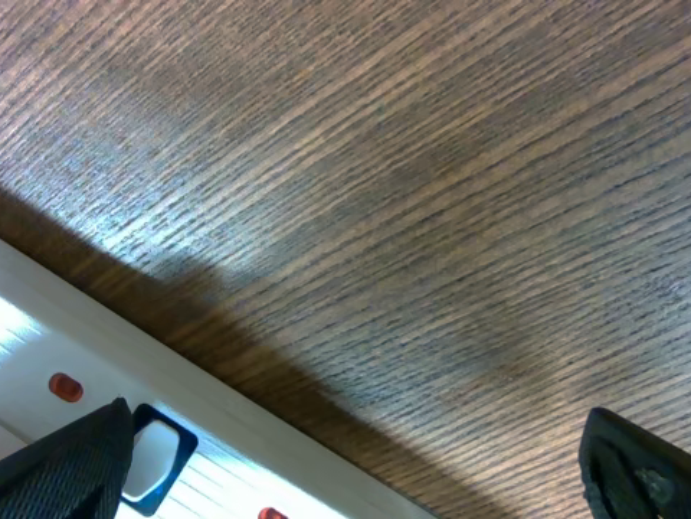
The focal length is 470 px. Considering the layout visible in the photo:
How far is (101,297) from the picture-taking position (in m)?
0.119

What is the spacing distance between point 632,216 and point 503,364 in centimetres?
4.1

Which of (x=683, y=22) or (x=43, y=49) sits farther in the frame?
(x=43, y=49)

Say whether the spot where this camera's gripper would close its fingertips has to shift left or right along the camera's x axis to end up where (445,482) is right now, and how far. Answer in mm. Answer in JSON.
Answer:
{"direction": "right", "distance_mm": 23}

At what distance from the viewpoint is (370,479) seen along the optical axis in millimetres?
116

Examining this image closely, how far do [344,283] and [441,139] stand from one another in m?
0.038

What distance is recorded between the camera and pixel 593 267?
97 mm

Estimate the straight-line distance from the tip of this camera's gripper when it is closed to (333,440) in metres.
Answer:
0.026

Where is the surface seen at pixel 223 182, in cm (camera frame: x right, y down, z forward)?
(-2.7, -1.7, 10.6)

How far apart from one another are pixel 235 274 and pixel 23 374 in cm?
4.9

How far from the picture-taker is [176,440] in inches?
3.99

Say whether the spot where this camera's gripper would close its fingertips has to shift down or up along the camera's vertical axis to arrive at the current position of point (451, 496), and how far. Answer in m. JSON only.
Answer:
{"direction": "down", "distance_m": 0.025}

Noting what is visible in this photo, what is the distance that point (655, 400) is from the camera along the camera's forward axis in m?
0.101

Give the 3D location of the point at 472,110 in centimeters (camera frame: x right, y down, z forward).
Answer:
(2.6, -3.0, 9.3)

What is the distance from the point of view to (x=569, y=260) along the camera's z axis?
9.7cm

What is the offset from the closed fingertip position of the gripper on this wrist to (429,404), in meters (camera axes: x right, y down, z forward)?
(0.018, 0.000, 0.016)

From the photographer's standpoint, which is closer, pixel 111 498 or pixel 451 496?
pixel 111 498

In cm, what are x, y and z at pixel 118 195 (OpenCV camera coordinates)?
(-5.4, -1.5, 11.2)

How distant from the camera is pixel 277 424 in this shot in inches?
4.49

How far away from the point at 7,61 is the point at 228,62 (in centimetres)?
5.4

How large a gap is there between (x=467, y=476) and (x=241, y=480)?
0.054 meters

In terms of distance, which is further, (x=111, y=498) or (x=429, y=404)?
(x=429, y=404)

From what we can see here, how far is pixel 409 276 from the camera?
104 millimetres

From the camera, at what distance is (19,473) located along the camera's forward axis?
0.066 m

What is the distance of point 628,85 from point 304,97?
0.064 m
